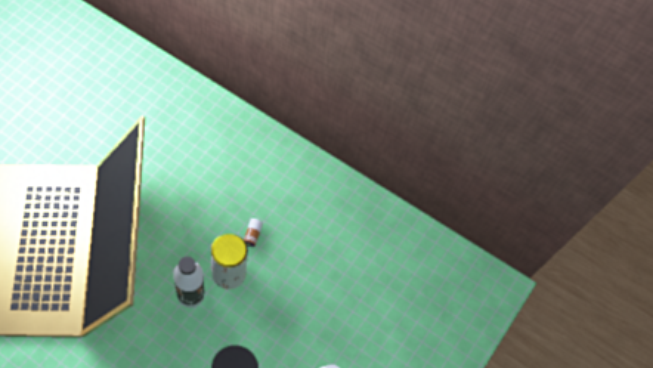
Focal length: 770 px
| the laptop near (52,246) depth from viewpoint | 142 cm |
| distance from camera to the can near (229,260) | 134 cm |
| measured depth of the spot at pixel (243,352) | 139 cm |
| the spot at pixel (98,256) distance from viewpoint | 137 cm |
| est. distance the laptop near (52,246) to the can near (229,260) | 37 cm |
